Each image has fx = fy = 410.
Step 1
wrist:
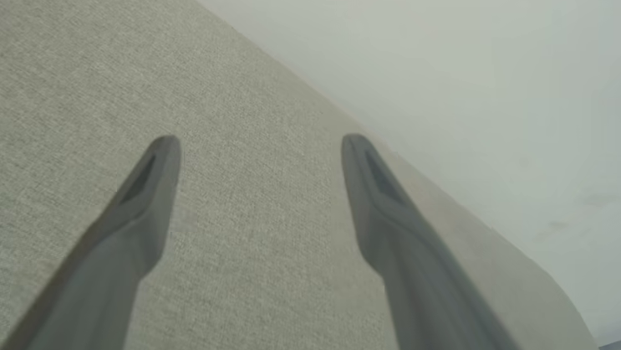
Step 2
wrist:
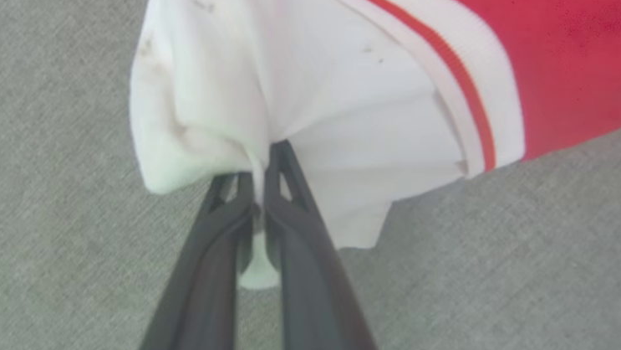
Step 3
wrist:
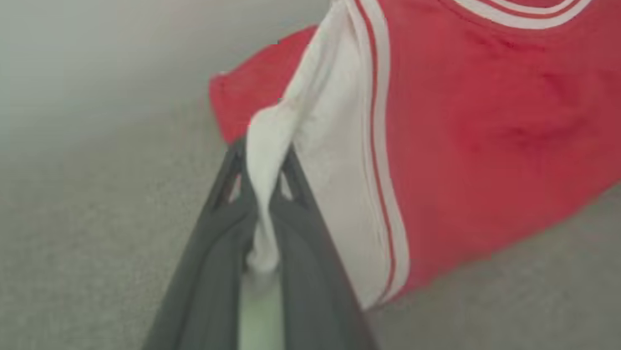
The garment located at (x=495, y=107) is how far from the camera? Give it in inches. 8.9 inches.
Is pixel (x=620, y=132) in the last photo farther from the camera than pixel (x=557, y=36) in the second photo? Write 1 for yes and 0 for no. 1
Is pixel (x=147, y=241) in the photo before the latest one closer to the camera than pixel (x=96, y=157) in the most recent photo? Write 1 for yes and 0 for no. 1
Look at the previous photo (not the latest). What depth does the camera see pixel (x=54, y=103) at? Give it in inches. 6.4 inches.
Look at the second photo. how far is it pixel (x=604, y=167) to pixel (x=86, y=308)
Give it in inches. 8.3 inches.
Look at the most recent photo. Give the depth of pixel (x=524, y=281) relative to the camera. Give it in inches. 7.3 inches.
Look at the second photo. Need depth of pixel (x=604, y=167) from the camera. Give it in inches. 6.4 inches.
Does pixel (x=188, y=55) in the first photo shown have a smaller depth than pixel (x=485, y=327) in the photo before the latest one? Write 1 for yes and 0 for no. 0
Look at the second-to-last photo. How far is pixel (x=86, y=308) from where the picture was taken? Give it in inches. 6.6 inches.
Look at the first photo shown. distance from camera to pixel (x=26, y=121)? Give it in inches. 7.7 inches.
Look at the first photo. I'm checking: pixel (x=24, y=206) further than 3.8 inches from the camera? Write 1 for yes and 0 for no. 1
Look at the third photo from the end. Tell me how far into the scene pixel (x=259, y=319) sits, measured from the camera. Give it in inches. 9.4 inches.
